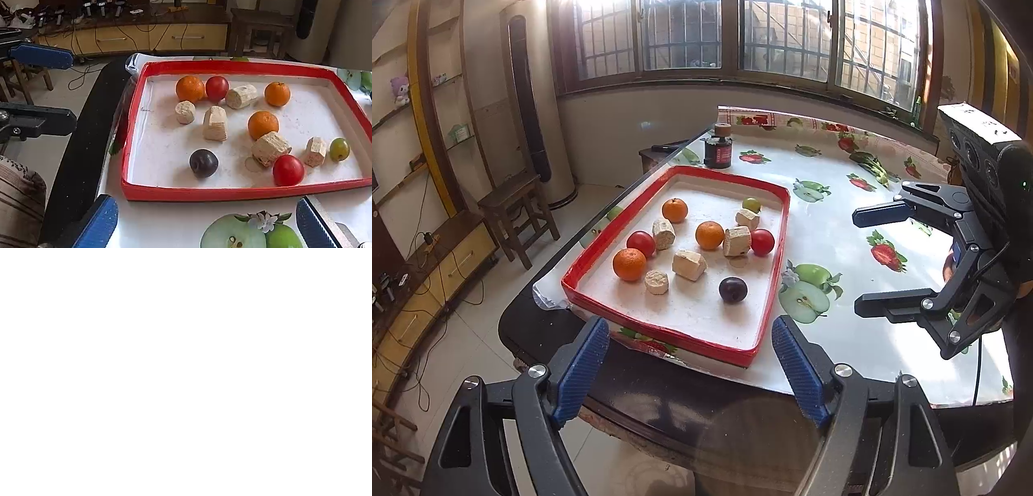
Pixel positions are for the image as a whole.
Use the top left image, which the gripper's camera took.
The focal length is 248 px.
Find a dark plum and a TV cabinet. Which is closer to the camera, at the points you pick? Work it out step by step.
Dark plum: at (202, 162), depth ≈ 23.1 cm
TV cabinet: at (135, 36), depth ≈ 168.1 cm
Comparison: 23.1 < 168.1
Answer: dark plum
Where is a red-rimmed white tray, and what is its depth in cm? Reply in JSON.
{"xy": [251, 193], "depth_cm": 20.9}
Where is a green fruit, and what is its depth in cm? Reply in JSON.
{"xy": [338, 149], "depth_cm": 25.7}
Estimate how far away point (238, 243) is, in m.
0.199
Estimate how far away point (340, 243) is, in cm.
7.4
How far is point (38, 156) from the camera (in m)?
1.126
